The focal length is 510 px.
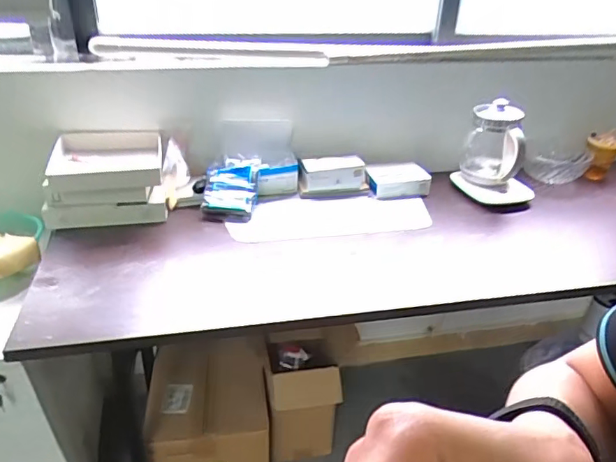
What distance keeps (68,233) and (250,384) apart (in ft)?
1.825

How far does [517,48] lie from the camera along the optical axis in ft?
4.096

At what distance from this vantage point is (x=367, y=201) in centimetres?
128.9

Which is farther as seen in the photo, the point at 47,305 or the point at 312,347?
the point at 312,347

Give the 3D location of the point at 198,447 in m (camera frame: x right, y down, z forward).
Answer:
(-0.273, 0.541, 1.263)

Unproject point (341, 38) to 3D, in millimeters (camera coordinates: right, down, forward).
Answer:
(83, -470, 1234)

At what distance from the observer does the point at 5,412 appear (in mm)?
989

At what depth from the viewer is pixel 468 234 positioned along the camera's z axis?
1.168 meters

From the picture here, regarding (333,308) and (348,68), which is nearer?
(333,308)

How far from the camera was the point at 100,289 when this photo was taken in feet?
3.088

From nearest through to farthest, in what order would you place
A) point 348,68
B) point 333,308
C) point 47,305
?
point 47,305 < point 333,308 < point 348,68

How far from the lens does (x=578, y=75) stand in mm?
1344

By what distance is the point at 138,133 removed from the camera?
1.211 meters

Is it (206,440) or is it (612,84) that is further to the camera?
(612,84)

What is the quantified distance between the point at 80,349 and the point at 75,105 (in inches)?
28.49

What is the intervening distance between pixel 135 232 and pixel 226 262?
0.231 meters

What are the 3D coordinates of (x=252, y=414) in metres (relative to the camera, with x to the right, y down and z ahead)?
(-0.137, 0.453, 1.245)

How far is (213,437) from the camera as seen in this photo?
1.251 meters

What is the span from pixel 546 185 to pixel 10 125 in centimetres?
143.0

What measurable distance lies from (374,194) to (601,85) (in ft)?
2.408

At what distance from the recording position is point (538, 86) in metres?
1.262

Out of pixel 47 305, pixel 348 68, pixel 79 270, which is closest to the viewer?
pixel 47 305

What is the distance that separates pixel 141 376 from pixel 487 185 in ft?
3.933
